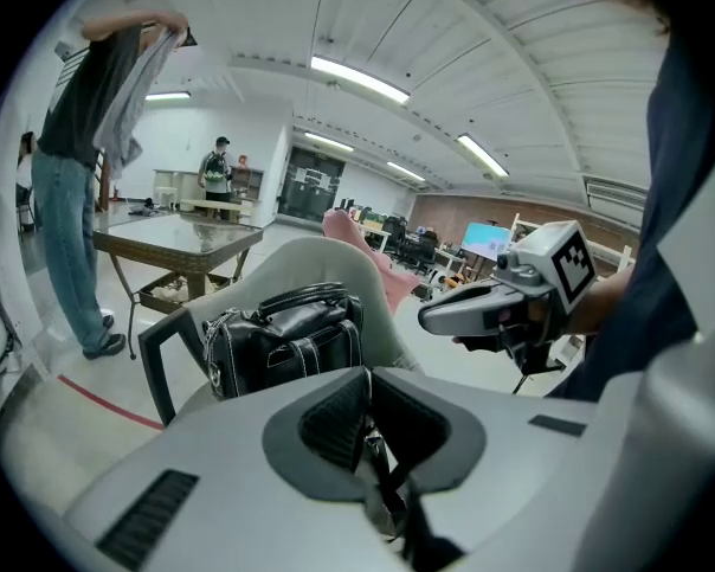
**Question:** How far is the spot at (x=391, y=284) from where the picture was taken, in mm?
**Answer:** around 1179 mm

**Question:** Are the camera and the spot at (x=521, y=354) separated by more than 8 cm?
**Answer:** yes

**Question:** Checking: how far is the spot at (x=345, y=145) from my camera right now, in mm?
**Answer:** around 3757 mm

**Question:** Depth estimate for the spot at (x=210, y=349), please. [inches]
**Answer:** around 6.2 in

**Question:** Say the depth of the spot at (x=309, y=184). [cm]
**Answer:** around 524.7 cm

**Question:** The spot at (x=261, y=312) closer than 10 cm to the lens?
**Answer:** no

